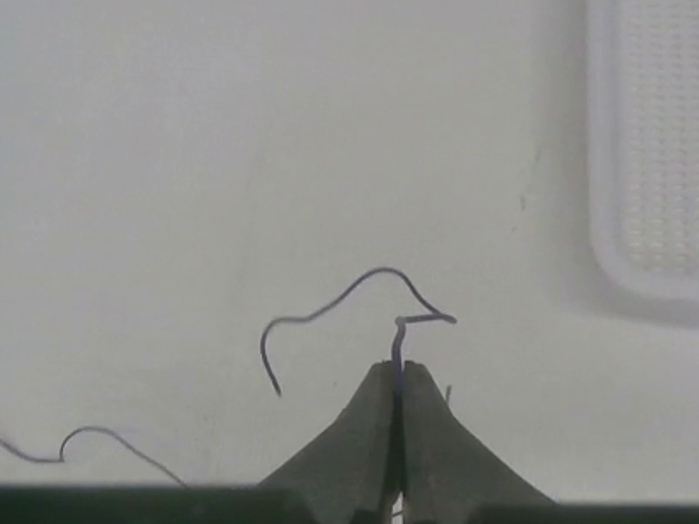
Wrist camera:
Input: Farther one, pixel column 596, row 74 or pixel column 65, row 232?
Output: Pixel column 65, row 232 is the farther one.
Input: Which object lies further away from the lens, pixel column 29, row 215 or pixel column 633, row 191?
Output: That would be pixel column 29, row 215.
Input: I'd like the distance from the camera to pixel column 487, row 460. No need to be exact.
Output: It's 3 inches away.
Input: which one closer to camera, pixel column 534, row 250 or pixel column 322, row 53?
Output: Pixel column 534, row 250 is nearer the lens.
